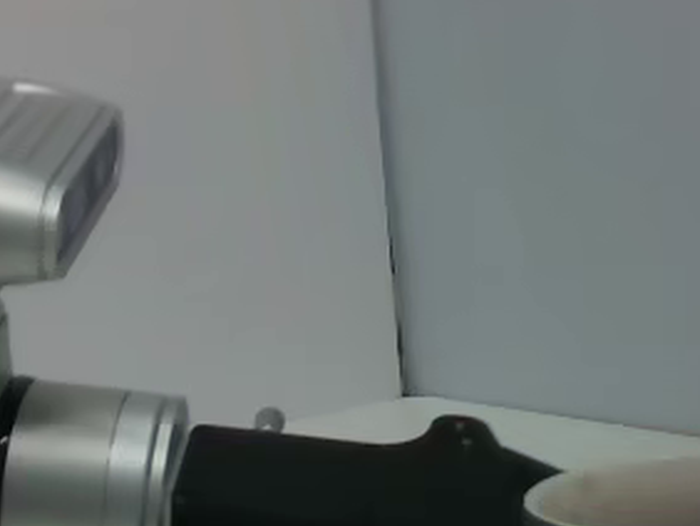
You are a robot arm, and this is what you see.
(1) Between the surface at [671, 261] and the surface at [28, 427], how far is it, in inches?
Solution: ~17.5 inches
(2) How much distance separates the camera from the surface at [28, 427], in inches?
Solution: ~16.2 inches
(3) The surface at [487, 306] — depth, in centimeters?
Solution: ~90.2 centimeters
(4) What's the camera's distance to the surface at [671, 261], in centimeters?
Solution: ~77.3 centimeters
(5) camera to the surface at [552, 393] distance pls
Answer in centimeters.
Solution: ~86.6 centimeters
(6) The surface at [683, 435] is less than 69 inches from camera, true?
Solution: Yes
